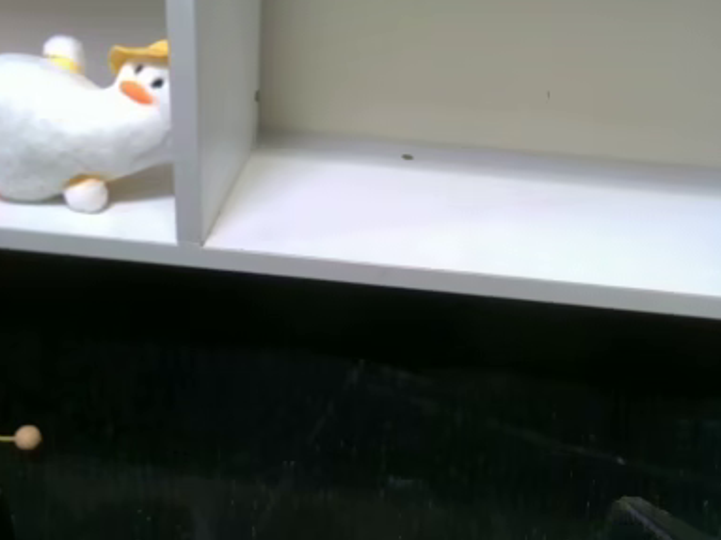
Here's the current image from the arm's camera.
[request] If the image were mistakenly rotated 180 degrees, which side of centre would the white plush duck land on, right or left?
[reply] right
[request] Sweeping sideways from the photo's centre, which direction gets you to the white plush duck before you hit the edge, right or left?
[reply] left
